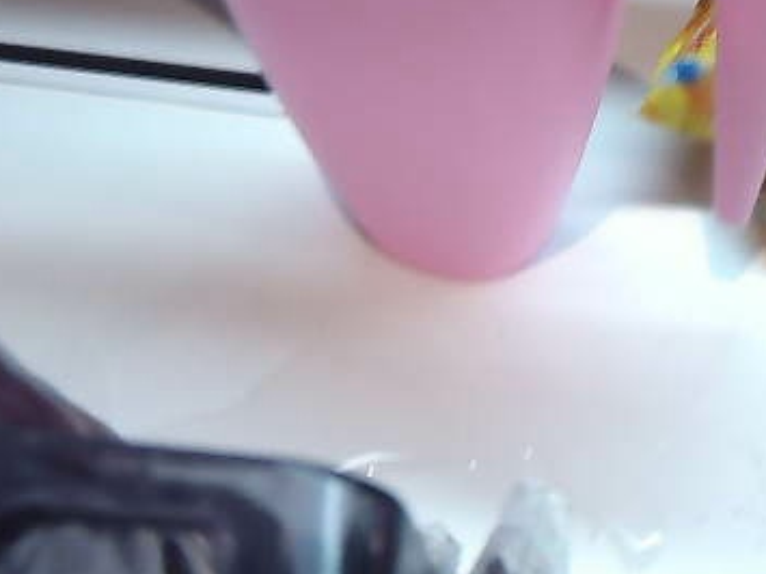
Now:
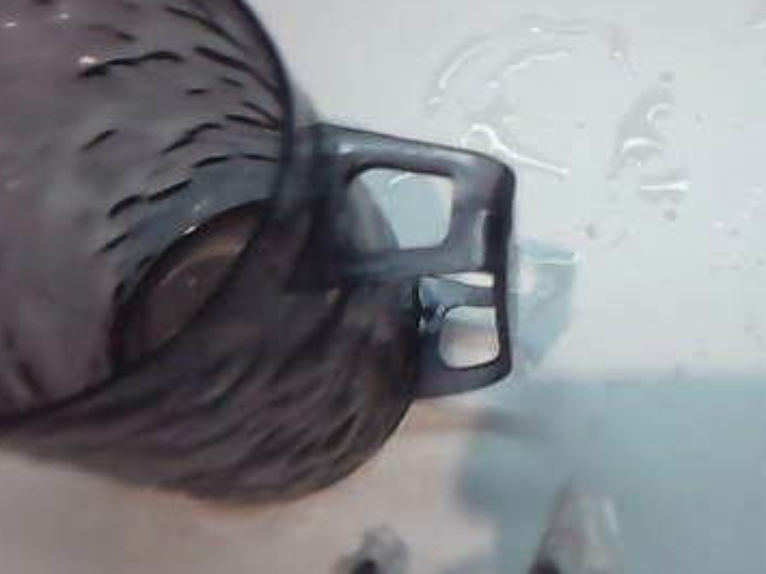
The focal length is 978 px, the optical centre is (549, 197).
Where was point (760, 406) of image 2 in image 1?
out of view
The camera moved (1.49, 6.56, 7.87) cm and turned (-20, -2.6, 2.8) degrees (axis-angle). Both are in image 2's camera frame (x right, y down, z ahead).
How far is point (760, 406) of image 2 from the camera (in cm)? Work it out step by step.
Match in image 1: out of view, so can't triangulate
Depth ≈ 21.0 cm
